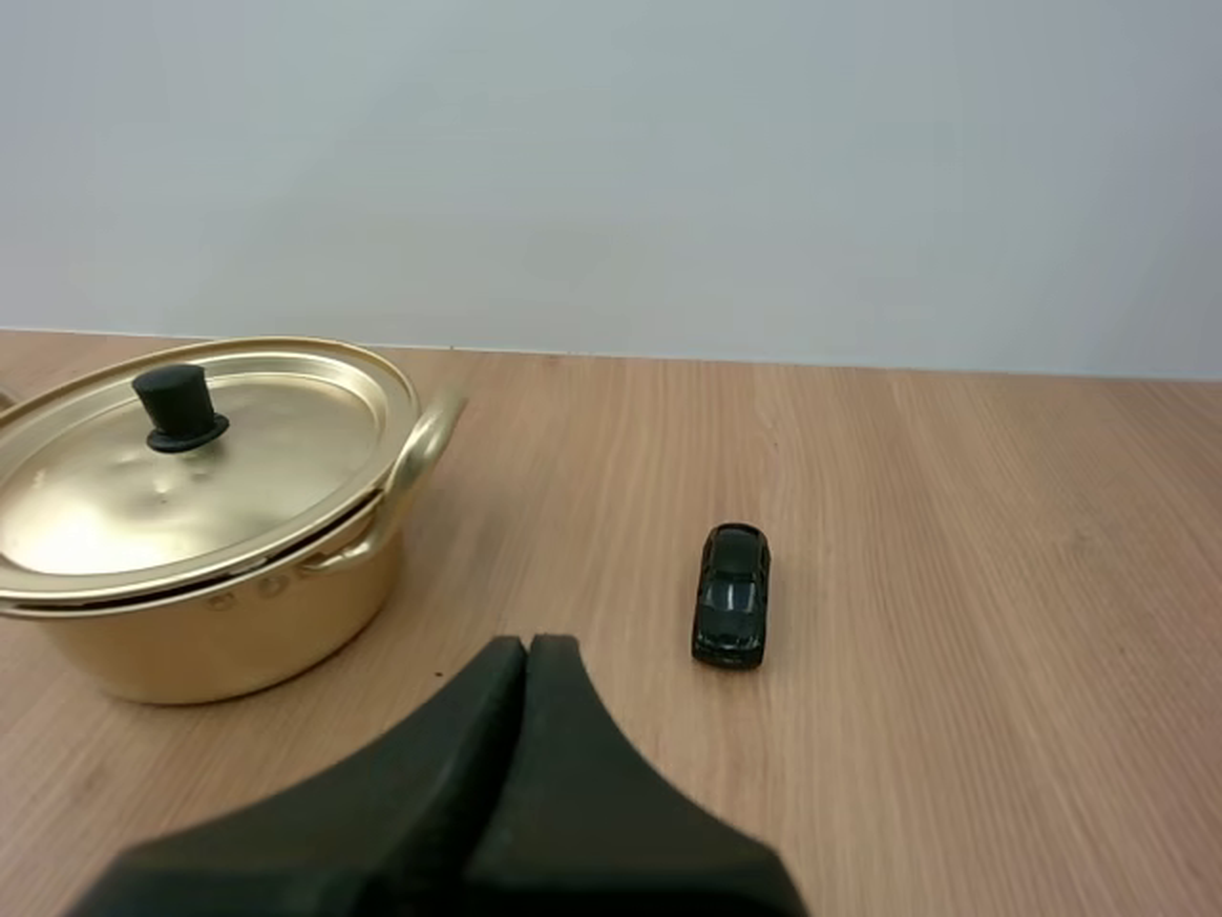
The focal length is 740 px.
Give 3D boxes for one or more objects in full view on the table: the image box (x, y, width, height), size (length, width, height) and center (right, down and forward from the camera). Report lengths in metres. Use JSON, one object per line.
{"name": "black toy car", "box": [691, 523, 80, 146], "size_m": [0.062, 0.026, 0.020], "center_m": [0.048, 0.056, 0.291]}

